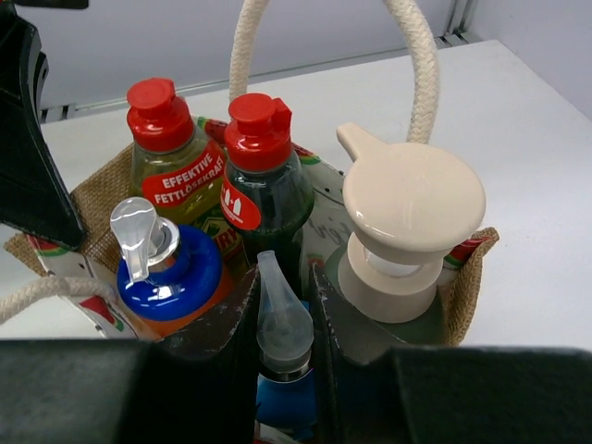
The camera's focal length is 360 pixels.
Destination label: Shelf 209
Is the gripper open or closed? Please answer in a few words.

It is partly open.

What's the 3D distance the surface at column 91, row 147 to the surface at column 515, row 285?

Approximately 19.6 inches.

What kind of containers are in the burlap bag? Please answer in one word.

Bottles

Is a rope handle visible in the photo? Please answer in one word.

Yes

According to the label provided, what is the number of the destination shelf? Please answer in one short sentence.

The destination is shelf 209.

